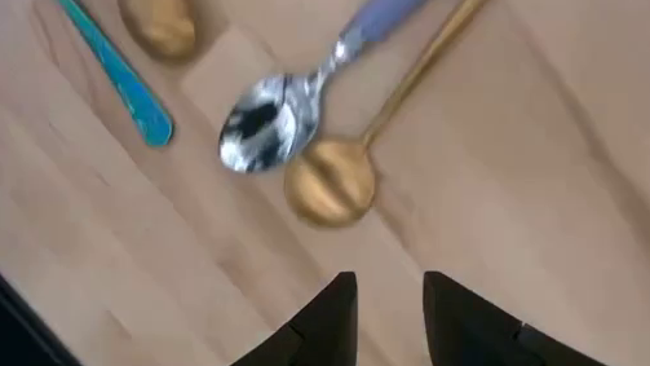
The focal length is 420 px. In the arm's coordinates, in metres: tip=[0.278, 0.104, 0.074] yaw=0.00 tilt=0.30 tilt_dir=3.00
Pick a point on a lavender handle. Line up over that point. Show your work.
Lavender handle: at (389, 0)
Where the gripper would land: (436, 200)
Offset right in the image: about -0.021 m
Offset up in the image: about 0.079 m
Image right, in the arm's axes = (cos(yaw), sin(yaw)) = (cos(0.00), sin(0.00)) = (1.000, 0.000)
Image up, in the arm's axes = (-sin(yaw), cos(yaw)) = (0.000, 1.000)
Move = offset right * image right + offset up * image up = -0.021 * (1.000, 0.000) + 0.079 * (0.000, 1.000) = (-0.021, 0.079) m
New position = tip + move = (0.278, 0.104) + (-0.021, 0.079) = (0.257, 0.183) m
Distance to move = sqrt((-0.021)^2 + 0.079^2) = 0.082 m
Already lined up (within 0.02 m)? 0.082 >= 0.02, so no
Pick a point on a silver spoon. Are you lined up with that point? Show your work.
Silver spoon: at (272, 126)
Where the gripper would land: (436, 200)
Offset right in the image: about -0.069 m
Offset up in the image: about 0.031 m
Image right, in the arm's axes = (cos(yaw), sin(yaw)) = (cos(0.00), sin(0.00)) = (1.000, 0.000)
Image up, in the arm's axes = (-sin(yaw), cos(yaw)) = (0.000, 1.000)
Move = offset right * image right + offset up * image up = -0.069 * (1.000, 0.000) + 0.031 * (0.000, 1.000) = (-0.069, 0.031) m
New position = tip + move = (0.278, 0.104) + (-0.069, 0.031) = (0.209, 0.135) m
Distance to move = sqrt((-0.069)^2 + 0.031^2) = 0.076 m
Lined up (within 0.02 m)? 0.076 >= 0.02, so no
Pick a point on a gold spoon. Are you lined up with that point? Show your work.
Gold spoon: at (157, 13)
Where the gripper would land: (436, 200)
Offset right in the image: about -0.121 m
Offset up in the image: about 0.078 m
Image right, in the arm's axes = (cos(yaw), sin(yaw)) = (cos(0.00), sin(0.00)) = (1.000, 0.000)
Image up, in the arm's axes = (-sin(yaw), cos(yaw)) = (0.000, 1.000)
Move = offset right * image right + offset up * image up = -0.121 * (1.000, 0.000) + 0.078 * (0.000, 1.000) = (-0.121, 0.078) m
New position = tip + move = (0.278, 0.104) + (-0.121, 0.078) = (0.157, 0.182) m
Distance to move = sqrt((-0.121)^2 + 0.078^2) = 0.144 m
Lined up (within 0.02 m)? 0.144 >= 0.02, so no
